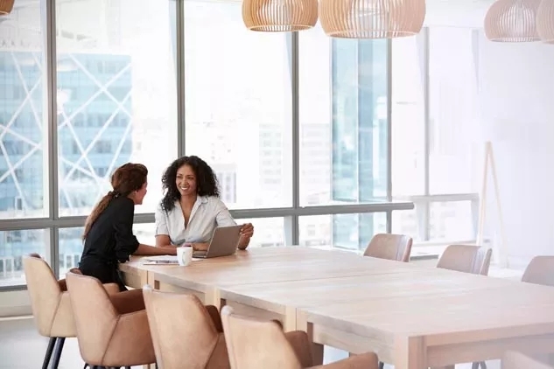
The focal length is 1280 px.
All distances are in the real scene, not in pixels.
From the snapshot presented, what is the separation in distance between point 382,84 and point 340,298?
28.2 ft

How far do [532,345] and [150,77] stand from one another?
8.08 meters

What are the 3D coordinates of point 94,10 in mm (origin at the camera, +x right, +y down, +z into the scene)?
(-1757, -1685, 12311)

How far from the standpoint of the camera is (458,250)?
8.40 meters

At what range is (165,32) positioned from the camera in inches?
502

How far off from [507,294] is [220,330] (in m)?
1.45

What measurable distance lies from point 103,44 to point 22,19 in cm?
87

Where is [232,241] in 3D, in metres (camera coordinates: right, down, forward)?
(-0.30, 0.39, 8.65)

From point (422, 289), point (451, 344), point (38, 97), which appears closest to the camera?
point (451, 344)

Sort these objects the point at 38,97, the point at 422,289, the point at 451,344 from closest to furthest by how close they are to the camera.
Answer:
the point at 451,344
the point at 422,289
the point at 38,97

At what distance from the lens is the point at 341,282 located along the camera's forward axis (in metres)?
6.79

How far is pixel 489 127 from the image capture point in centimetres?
1716

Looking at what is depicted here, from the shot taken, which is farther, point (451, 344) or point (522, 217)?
point (522, 217)

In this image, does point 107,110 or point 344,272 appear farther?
point 107,110

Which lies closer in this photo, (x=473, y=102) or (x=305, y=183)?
(x=305, y=183)

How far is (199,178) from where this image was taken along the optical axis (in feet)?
31.1

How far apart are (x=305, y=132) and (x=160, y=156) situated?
1.81 meters

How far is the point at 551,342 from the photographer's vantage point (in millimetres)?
5187

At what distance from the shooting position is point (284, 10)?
8.67m

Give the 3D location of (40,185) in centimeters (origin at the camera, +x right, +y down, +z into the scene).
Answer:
(-223, 1, 1205)

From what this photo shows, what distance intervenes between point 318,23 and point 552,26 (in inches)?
243

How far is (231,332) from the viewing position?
4.99 meters

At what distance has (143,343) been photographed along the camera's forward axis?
6733 mm
